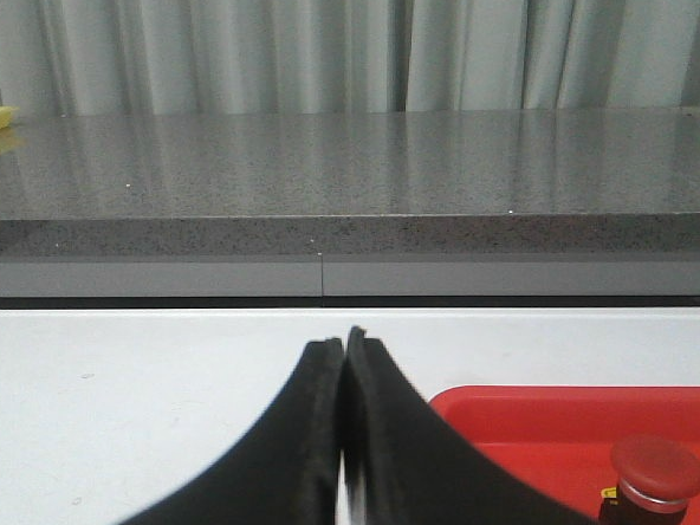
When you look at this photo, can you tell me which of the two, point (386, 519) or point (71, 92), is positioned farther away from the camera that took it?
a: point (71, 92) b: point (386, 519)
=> a
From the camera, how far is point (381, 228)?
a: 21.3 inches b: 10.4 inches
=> a
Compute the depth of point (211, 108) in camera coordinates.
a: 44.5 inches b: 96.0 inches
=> a
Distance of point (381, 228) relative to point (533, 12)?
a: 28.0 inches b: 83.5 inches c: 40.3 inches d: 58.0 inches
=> a
